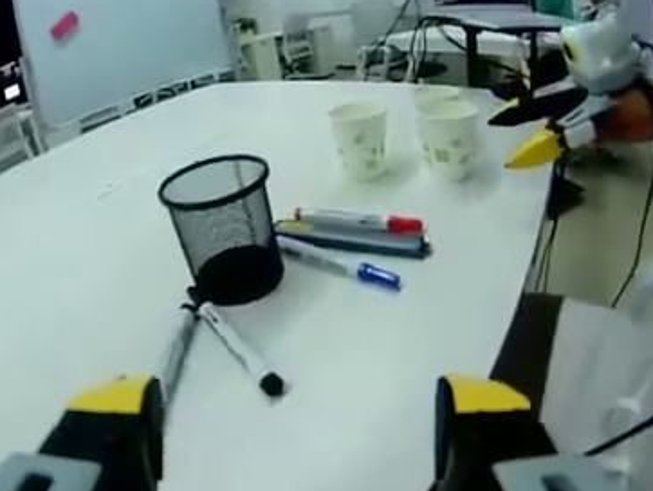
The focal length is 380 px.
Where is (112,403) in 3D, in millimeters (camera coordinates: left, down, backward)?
(58, 46, -88)

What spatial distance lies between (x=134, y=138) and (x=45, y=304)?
2.005 feet

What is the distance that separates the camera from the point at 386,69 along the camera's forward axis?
7.557ft

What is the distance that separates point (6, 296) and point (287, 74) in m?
4.856

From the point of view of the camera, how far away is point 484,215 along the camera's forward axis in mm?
366

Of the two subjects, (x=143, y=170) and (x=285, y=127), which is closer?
(x=143, y=170)

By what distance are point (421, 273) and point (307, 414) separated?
0.152 meters

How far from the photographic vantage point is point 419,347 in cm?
24.8

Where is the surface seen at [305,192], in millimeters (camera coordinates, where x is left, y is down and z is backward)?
(25, -64, -457)

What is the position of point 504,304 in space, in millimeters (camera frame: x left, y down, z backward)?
(-135, 48, -266)

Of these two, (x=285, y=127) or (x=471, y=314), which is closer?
(x=471, y=314)

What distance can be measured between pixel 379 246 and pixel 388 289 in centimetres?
4.8

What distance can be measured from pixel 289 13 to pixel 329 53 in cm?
113.0

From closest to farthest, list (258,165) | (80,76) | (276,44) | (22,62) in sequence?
(258,165), (22,62), (80,76), (276,44)

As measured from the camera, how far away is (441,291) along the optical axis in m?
0.289

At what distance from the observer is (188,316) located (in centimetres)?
27.7

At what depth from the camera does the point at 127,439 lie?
0.245 ft

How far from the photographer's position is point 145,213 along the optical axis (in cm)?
46.0

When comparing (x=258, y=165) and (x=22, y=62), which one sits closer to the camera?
(x=258, y=165)

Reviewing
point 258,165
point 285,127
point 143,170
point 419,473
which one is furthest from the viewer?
point 285,127

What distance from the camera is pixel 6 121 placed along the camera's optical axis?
2.133 m

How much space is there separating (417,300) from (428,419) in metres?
0.103

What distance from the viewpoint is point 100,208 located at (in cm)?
49.2
